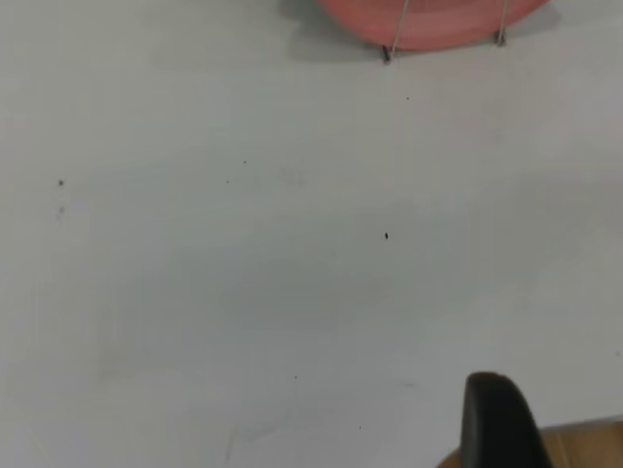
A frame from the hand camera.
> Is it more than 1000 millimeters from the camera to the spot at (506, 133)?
no
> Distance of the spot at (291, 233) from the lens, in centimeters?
44.7 centimeters, roughly.
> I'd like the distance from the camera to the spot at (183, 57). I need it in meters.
I'd say 0.512 meters.
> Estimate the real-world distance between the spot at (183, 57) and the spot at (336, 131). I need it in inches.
Approximately 4.8 inches.
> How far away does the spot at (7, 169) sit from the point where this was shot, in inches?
Approximately 18.8 inches.
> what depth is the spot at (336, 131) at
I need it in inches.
Around 18.9 inches.
